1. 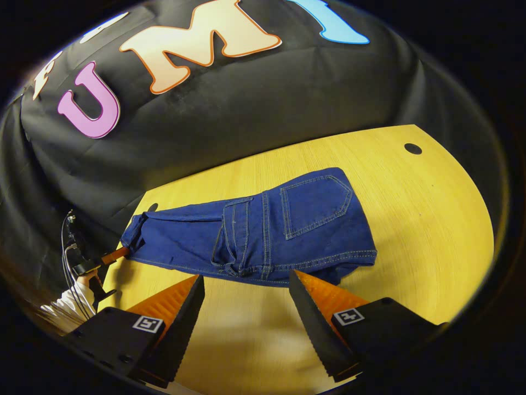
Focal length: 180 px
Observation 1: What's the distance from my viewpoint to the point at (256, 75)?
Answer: about 35.7 cm
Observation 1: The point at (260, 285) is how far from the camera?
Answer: about 26.7 cm
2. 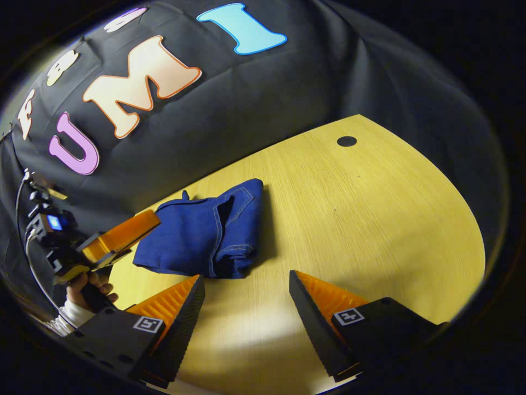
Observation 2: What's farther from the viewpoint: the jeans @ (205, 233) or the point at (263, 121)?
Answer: the point at (263, 121)
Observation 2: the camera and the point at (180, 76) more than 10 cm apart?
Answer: yes
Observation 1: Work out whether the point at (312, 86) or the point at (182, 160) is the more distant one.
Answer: the point at (182, 160)
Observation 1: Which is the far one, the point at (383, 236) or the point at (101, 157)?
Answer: the point at (101, 157)
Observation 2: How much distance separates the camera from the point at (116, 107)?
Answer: about 36.1 cm
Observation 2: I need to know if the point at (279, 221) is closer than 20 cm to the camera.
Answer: no
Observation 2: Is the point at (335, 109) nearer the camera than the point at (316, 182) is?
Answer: no
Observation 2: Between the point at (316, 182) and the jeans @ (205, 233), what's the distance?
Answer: about 27.5 cm
